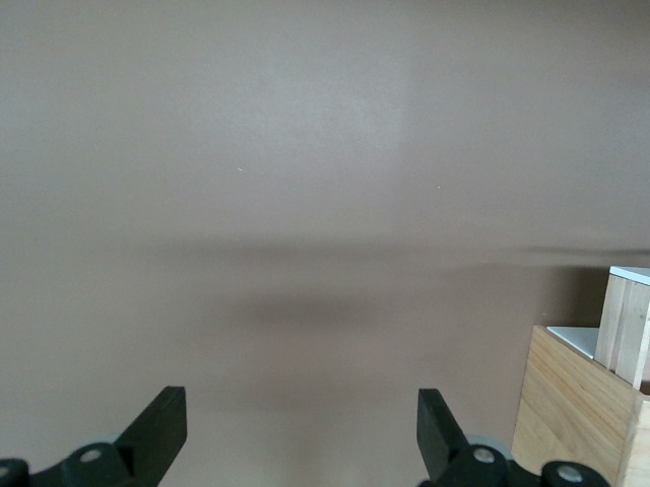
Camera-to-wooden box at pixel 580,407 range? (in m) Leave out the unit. 0.498
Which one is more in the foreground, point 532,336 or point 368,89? point 368,89
